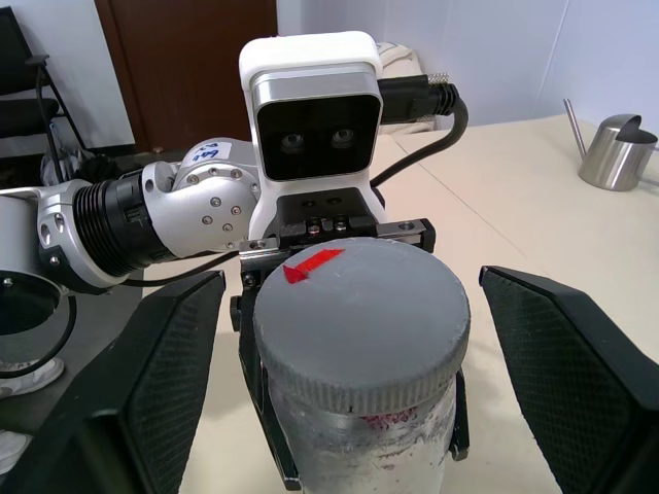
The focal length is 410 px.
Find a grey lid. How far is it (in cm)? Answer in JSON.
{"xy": [365, 337], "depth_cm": 8.4}
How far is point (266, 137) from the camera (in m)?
0.140
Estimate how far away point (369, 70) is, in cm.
13.4
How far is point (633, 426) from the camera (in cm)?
5.6
